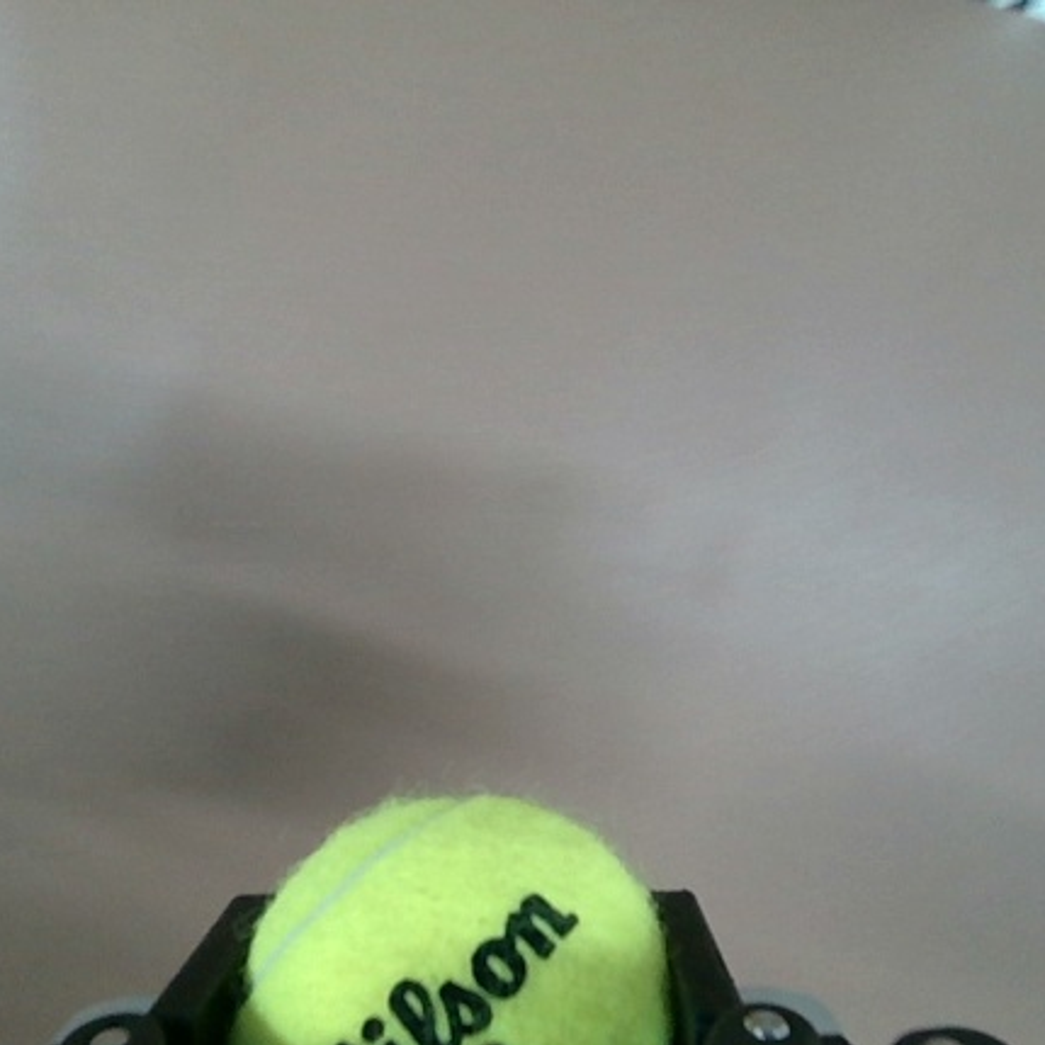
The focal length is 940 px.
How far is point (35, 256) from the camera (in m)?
0.32
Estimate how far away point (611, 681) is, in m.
0.33
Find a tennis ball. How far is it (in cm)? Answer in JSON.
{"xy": [458, 966], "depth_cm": 11.9}
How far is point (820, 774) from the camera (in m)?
0.33
